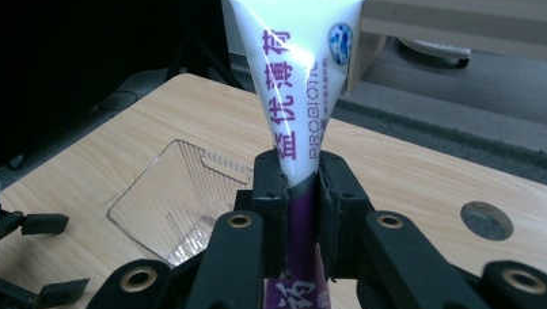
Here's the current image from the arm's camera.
how far away is the white-and-purple tube @ (299, 121) from point (447, 164)
371 millimeters

how far away is point (160, 208) from point (318, 281)
226 millimeters

how far away is point (368, 152) from point (538, 80)
1633 millimeters

how far away is point (468, 126) from point (192, 209)
1340 millimeters

